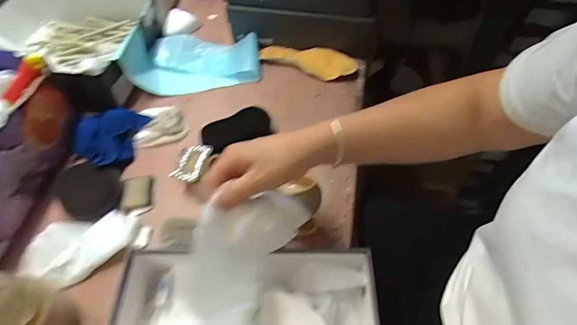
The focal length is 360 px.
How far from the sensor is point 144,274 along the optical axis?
1.609ft

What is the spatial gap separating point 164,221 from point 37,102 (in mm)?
257

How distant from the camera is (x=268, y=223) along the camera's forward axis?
0.389 metres

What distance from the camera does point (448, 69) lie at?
1196 mm

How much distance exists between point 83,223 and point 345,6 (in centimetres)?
59.1

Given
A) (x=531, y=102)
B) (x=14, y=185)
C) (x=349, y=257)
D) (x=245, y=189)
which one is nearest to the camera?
(x=531, y=102)

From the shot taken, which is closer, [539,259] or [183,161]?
[539,259]

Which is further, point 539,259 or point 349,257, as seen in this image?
point 349,257

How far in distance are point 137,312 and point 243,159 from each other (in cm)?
26.7

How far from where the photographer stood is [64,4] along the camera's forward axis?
78.1 cm

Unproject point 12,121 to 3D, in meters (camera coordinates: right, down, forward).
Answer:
(-0.380, -0.057, 0.504)

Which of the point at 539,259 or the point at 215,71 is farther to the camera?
the point at 215,71

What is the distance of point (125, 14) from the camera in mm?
800

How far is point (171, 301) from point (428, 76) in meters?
1.074

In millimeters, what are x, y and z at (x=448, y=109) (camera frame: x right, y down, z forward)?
(174, -57, 396)

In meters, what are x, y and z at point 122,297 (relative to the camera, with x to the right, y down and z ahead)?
(-0.215, 0.175, 0.472)

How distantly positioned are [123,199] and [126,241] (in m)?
0.086

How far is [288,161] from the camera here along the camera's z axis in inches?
14.69

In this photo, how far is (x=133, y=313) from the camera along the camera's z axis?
474 millimetres

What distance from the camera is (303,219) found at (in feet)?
1.312

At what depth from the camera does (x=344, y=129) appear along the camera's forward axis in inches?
15.78

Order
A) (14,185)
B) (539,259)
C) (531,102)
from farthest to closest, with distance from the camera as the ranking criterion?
(14,185) > (531,102) > (539,259)

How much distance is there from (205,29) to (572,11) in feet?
3.154
